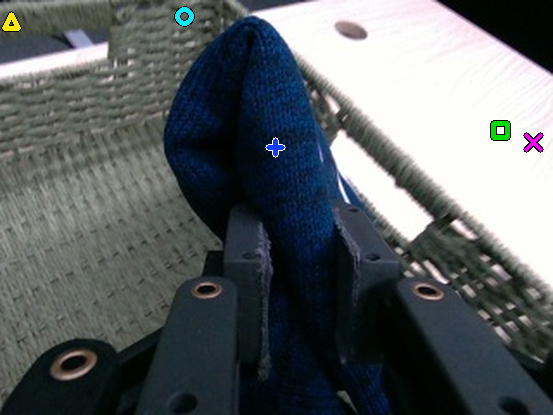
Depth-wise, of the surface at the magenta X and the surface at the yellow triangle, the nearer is the surface at the yellow triangle.
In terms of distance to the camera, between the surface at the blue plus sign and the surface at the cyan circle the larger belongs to the surface at the cyan circle.
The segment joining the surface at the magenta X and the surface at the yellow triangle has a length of 54.4 cm.
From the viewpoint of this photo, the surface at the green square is 47.5 cm away.
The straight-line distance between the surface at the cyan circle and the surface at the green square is 40.3 cm.
